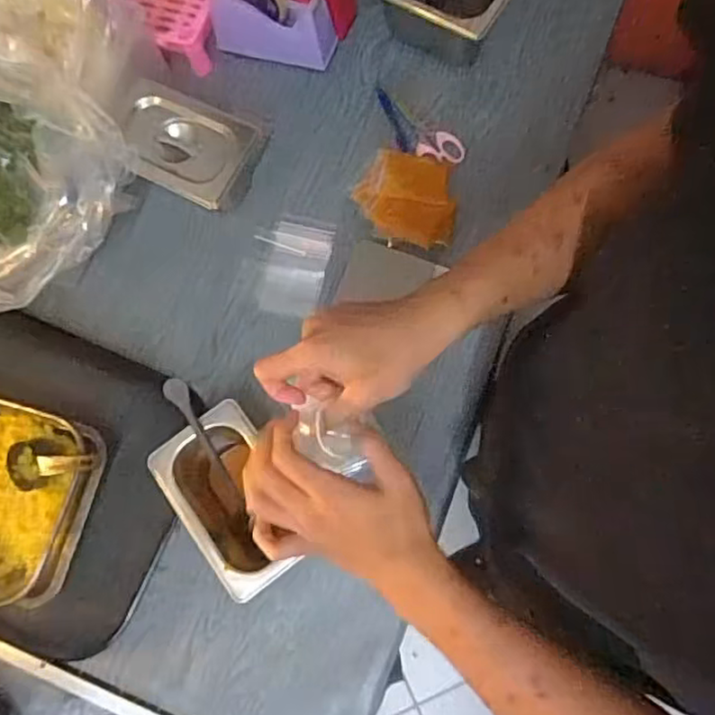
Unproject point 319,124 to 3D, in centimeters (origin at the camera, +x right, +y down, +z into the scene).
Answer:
(-5.0, -30.6, 84.5)

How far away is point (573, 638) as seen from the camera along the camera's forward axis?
41.6cm

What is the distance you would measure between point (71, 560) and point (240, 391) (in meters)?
0.264

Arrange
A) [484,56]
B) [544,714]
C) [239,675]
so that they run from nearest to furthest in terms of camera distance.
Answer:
[544,714] → [239,675] → [484,56]

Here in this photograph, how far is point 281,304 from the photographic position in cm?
80.4

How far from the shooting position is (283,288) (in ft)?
2.648

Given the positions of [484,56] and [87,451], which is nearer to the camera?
[87,451]

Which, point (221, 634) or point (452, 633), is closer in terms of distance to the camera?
point (452, 633)

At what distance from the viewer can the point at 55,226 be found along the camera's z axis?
691 millimetres

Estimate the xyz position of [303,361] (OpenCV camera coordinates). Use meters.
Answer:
(-0.038, 0.003, 0.452)

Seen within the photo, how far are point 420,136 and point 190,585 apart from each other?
0.620 metres

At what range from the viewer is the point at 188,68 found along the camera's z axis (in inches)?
34.23

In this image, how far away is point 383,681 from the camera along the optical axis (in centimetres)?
70.0

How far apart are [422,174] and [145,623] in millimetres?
623

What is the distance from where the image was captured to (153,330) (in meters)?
0.806

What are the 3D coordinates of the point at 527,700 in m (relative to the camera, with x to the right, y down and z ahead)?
(0.109, 0.219, 0.413)

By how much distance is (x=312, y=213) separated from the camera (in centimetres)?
82.2

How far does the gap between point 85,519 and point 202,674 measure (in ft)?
0.703

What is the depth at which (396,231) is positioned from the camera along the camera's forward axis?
0.796 meters

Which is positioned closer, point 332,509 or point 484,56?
point 332,509

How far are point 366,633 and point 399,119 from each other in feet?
2.069

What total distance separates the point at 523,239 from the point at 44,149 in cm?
59.0

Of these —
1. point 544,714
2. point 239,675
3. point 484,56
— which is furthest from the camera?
point 484,56
